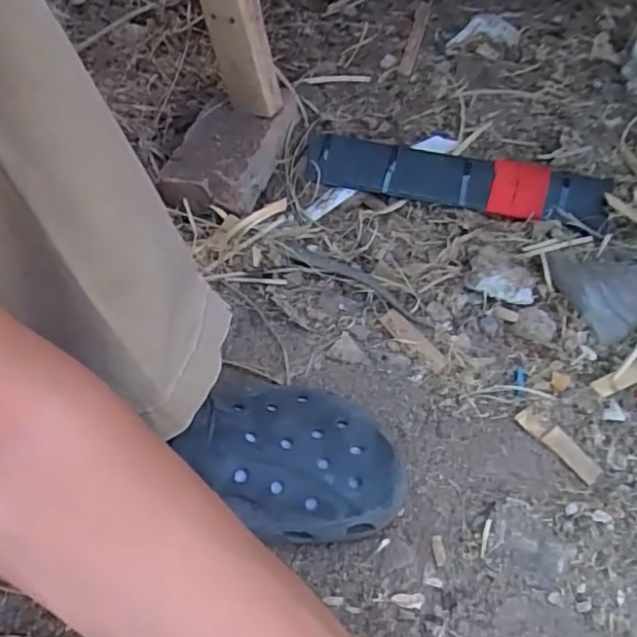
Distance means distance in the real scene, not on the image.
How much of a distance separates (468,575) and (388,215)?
323mm

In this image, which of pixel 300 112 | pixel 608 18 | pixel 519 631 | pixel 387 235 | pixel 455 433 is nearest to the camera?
pixel 519 631

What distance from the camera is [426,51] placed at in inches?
29.91

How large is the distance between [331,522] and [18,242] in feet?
0.83

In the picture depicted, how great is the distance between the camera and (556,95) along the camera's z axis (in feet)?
2.33

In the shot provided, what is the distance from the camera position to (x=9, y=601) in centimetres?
41.1

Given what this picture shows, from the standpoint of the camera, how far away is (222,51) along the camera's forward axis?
0.59 m

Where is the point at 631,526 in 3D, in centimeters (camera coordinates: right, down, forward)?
(21.5, 14.3, 41.5)

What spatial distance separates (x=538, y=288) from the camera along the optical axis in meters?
0.53

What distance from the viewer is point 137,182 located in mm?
276

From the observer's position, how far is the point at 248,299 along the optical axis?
1.779ft

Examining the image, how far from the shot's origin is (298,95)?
2.244 ft

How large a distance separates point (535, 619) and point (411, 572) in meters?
0.08

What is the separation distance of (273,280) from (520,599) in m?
0.31

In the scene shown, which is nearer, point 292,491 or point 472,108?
point 292,491

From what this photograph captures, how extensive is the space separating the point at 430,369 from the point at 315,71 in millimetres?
428

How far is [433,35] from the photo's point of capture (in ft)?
2.55

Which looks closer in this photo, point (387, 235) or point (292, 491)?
point (292, 491)

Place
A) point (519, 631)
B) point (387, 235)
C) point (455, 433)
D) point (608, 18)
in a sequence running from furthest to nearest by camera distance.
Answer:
point (608, 18)
point (387, 235)
point (455, 433)
point (519, 631)

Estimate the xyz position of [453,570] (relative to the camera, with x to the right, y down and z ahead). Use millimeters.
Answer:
(91, 169, 408)

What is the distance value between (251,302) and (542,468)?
0.27 meters

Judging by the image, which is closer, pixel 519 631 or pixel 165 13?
pixel 519 631

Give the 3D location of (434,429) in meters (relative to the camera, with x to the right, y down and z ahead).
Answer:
(0.090, 0.085, 0.468)
